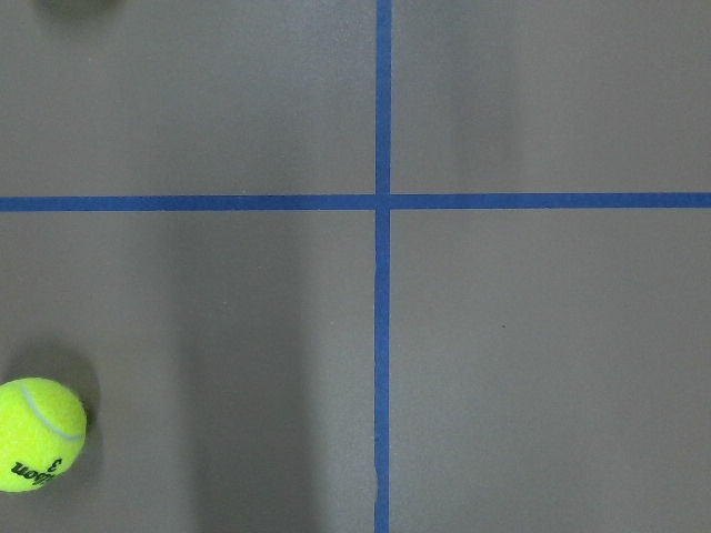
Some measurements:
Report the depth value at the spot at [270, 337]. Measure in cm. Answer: 35.1
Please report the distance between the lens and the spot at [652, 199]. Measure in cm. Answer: 34.0
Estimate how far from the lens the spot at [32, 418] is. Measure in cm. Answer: 30.3
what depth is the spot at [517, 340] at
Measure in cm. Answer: 34.7
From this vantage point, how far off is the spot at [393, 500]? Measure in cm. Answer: 35.4
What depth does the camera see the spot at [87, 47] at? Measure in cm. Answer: 34.5
